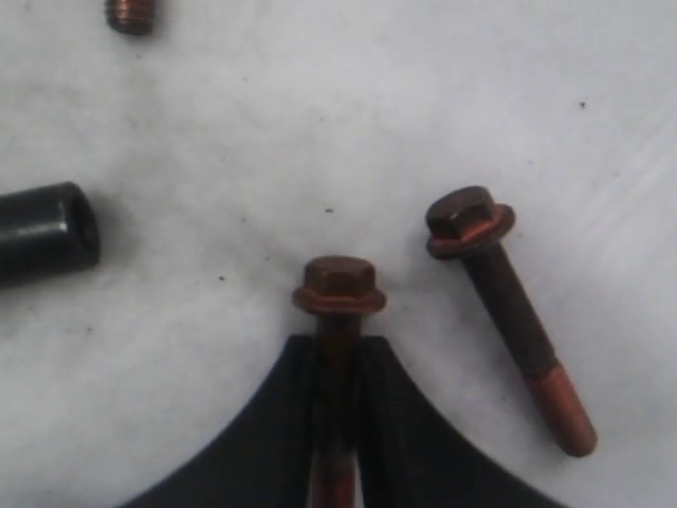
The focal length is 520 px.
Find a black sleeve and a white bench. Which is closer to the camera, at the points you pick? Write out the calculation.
Black sleeve: at (43, 234), depth: about 9.4 cm
White bench: at (317, 127), depth: about 11.6 cm
Depths: 9.4 < 11.6
Closer to the camera: black sleeve
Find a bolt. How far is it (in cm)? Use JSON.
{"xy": [339, 288], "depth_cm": 10.7}
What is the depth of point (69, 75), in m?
0.10
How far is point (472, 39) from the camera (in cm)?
12.1
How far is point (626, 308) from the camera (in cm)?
13.6
